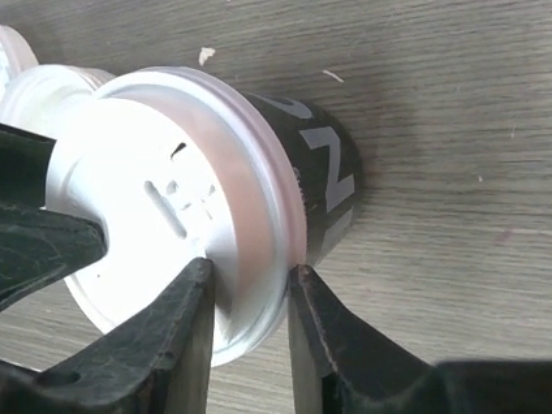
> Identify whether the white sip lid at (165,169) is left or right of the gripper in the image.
left
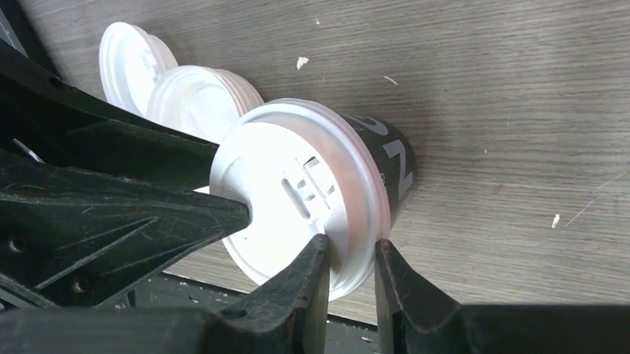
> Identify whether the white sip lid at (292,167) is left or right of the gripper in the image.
left
